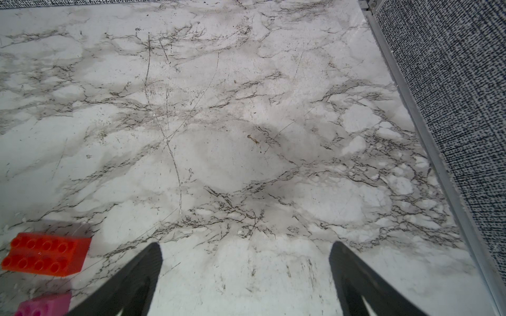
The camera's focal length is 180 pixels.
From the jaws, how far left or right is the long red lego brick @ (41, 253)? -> That's 20.9 cm left.
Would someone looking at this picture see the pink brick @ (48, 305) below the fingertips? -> Yes.
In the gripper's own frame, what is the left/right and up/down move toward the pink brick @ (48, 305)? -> Go 18.6 cm left and 10.5 cm down.
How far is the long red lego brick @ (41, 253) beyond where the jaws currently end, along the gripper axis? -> Roughly 5.3 cm ahead of the tips.
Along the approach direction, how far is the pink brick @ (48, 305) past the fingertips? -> 2.4 cm more.
